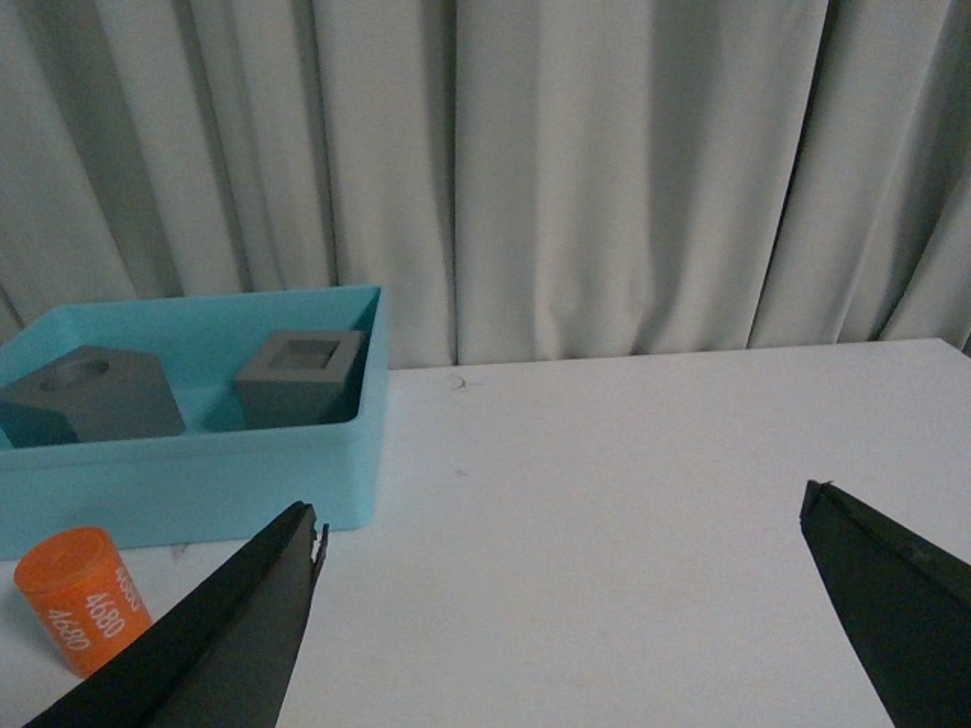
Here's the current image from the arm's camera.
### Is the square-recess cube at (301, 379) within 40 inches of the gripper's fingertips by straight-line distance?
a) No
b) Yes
b)

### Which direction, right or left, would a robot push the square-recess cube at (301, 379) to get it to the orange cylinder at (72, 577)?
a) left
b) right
a)

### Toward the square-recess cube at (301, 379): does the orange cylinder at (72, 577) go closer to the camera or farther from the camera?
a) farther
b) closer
a)

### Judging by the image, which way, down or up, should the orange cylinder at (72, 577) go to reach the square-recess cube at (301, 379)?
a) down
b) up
b)

